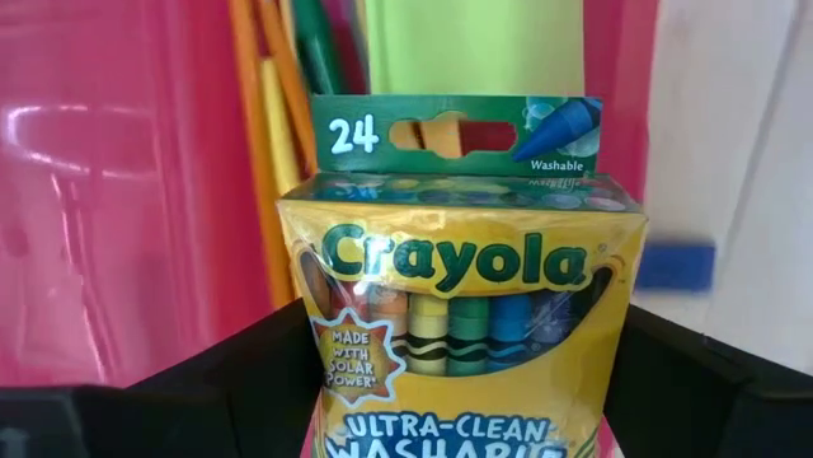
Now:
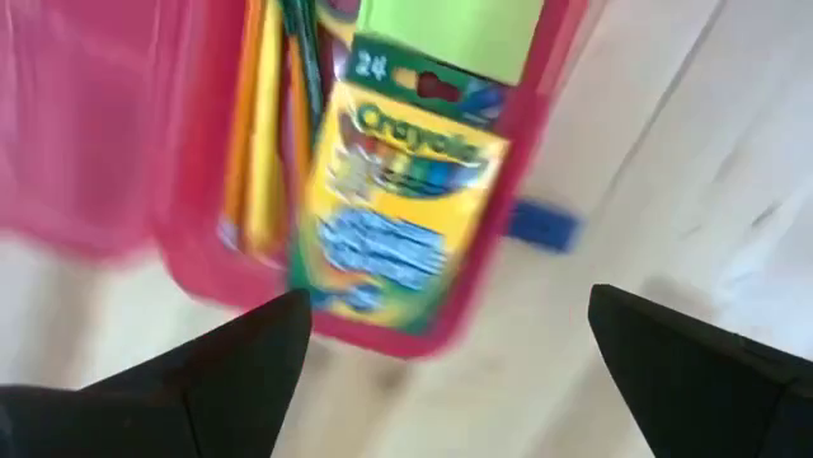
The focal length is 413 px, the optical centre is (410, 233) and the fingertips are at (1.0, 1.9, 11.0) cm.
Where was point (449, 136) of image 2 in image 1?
[512, 245]
